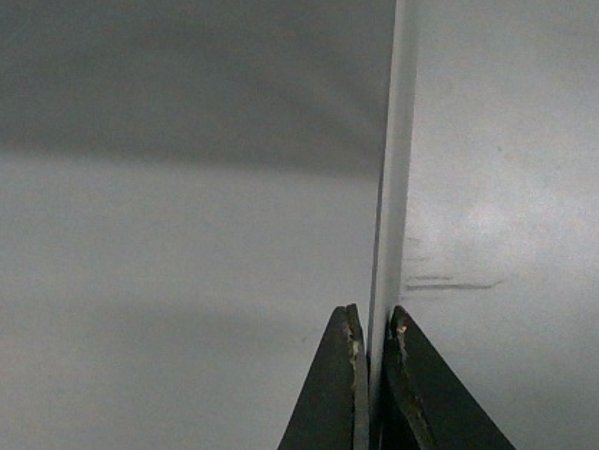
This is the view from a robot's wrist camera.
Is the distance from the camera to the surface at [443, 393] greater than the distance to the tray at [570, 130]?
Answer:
No.
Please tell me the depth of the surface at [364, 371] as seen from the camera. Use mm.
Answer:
The depth is 83 mm.
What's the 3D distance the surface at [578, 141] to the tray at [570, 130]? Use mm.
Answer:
The distance is about 3 mm.
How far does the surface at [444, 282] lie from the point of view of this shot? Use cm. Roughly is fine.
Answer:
Around 11 cm.
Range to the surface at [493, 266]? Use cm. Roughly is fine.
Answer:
About 11 cm from the camera.
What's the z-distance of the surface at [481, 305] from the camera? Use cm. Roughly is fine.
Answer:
About 11 cm.
